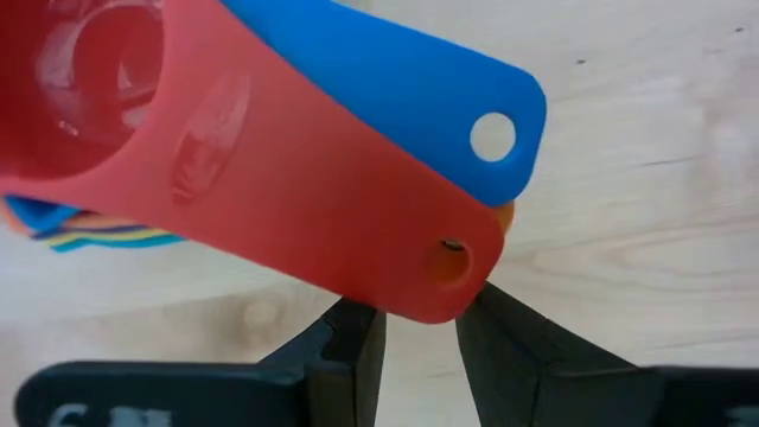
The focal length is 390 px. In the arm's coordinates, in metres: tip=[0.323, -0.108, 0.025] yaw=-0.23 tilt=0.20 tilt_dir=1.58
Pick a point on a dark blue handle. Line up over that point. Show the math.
Dark blue handle: at (403, 95)
Where the gripper would land: (418, 284)
Error right in the picture ≈ -0.004 m
Error up in the picture ≈ 0.046 m
Picture right, in the arm's axes = (cos(yaw), sin(yaw)) = (cos(-0.23), sin(-0.23)) = (0.974, -0.228)
Picture up, in the arm's axes = (-sin(yaw), cos(yaw)) = (0.228, 0.974)
Move = error right × picture right + error up × picture up = -0.004 × (0.974, -0.228) + 0.046 × (0.228, 0.974) = (0.007, 0.046) m
New position = tip + move = (0.323, -0.108) + (0.007, 0.046) = (0.330, -0.062) m
Distance to move = √(0.007² + 0.046²) = 0.047 m
Lined up before the move (within 0.02 m)? 0.047 ≥ 0.02, so no
